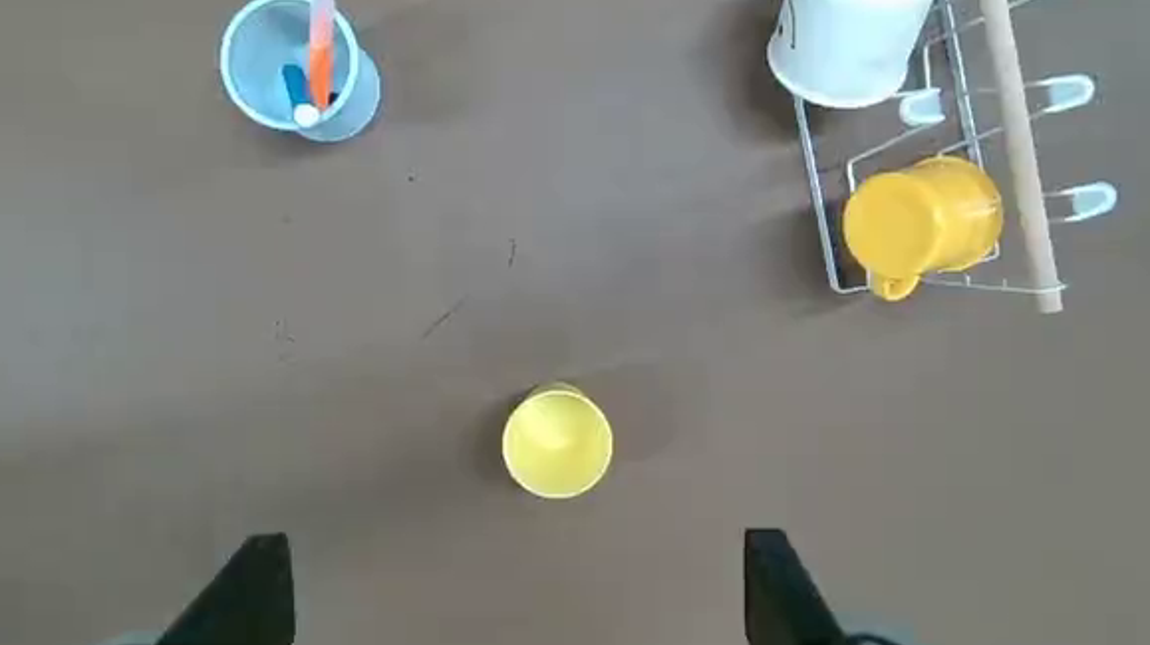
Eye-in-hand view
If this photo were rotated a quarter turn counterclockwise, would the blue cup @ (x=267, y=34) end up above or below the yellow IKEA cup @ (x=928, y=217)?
Below
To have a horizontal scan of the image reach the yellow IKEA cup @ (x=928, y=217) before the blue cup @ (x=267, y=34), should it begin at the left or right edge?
Right
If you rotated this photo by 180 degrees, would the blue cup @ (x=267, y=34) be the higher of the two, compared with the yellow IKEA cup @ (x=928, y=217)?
No
